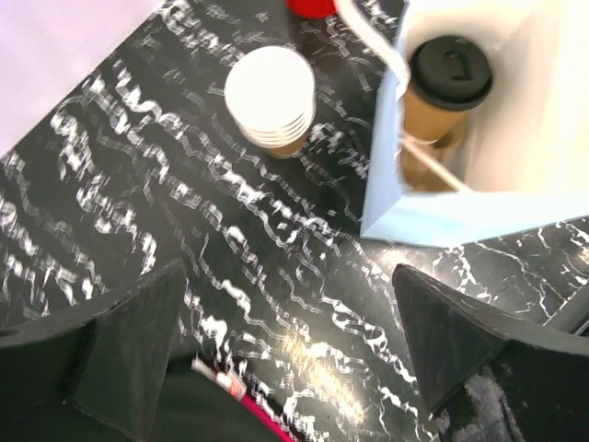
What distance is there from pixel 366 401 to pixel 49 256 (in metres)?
0.48

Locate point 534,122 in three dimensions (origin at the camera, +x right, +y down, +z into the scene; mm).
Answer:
(212, -90, 315)

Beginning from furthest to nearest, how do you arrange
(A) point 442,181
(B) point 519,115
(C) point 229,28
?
1. (C) point 229,28
2. (A) point 442,181
3. (B) point 519,115

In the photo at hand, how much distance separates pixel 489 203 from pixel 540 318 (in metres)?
0.33

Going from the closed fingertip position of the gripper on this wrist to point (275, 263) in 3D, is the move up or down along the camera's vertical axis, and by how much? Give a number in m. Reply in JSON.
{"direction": "down", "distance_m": 0.034}

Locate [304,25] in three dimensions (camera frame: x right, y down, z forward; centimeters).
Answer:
(1.2, -29.1, 52.2)

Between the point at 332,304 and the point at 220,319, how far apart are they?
152 millimetres

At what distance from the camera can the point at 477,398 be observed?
8.2 cm

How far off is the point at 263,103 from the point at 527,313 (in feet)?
1.36

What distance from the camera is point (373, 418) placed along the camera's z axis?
1.484ft

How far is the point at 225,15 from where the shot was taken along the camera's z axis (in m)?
0.53

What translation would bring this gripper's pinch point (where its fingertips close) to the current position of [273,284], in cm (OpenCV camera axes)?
(-2.8, 6.2, 33.3)

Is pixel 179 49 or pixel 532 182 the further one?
pixel 179 49

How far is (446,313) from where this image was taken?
98 mm

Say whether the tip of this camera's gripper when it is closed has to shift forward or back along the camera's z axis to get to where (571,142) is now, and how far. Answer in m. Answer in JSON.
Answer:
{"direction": "forward", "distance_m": 0.120}

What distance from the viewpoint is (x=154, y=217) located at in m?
0.51

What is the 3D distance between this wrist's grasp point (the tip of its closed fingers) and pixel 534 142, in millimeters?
281

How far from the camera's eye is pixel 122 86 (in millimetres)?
535

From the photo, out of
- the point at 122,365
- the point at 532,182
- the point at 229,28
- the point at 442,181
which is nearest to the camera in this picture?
the point at 122,365

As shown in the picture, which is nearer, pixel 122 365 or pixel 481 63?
pixel 122 365

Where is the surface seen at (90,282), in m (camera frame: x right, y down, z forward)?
(-0.290, 0.082, 0.503)

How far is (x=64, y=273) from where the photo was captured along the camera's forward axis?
20.01 inches

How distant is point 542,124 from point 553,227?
219mm

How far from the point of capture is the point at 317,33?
518 mm

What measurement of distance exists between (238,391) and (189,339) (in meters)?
0.10

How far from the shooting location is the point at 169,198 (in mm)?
508

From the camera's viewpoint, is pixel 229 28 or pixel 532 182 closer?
pixel 532 182
